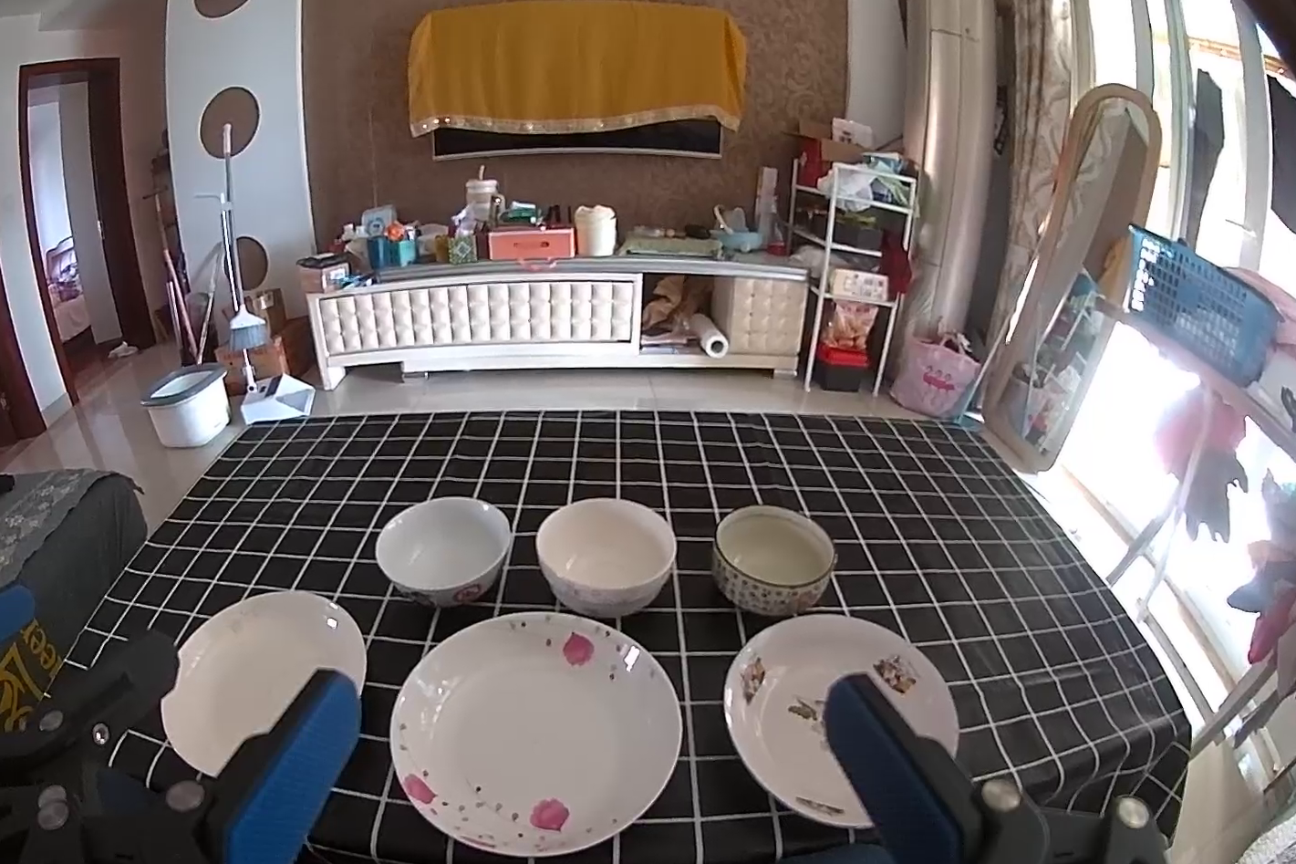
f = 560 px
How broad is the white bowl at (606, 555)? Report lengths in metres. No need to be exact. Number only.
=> 0.11
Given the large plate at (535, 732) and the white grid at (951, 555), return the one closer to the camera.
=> large plate
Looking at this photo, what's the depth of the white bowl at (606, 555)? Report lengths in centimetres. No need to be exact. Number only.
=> 48
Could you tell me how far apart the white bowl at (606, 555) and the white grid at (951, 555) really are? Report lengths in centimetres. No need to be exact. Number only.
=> 38
